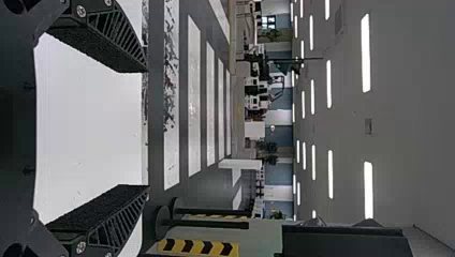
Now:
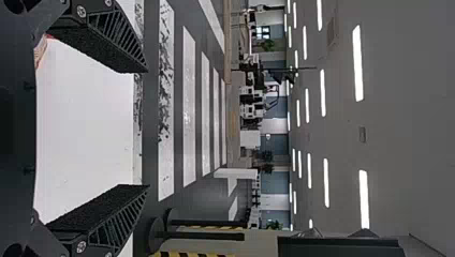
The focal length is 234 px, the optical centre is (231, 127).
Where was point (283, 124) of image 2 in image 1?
[288, 116]
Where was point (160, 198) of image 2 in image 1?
[166, 187]
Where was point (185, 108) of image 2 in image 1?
[190, 99]
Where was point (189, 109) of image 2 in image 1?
[194, 100]
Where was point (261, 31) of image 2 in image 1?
[266, 21]
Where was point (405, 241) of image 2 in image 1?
[408, 233]
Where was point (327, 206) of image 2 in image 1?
[331, 197]
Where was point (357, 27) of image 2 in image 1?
[366, 16]
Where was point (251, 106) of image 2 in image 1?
[256, 97]
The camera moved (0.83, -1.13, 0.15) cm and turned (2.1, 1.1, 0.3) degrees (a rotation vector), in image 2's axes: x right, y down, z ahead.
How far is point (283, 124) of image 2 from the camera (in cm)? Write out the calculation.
In image 1: (288, 116)
Lens distortion: small
With the camera's turn undone = (288, 116) rotated by (-2.1, -1.1, -0.3) degrees = (283, 124)
Shift in x = 283 - 283 = 0 px, too small to triangulate
Depth: about 1321.0 cm
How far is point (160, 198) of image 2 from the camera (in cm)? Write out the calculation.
In image 1: (166, 187)
Lens distortion: small
With the camera's turn undone = (166, 187) rotated by (-2.1, -1.1, -0.3) degrees = (161, 197)
Shift in x = 161 - 160 = 1 px, too small to triangulate
Depth: about 243.6 cm
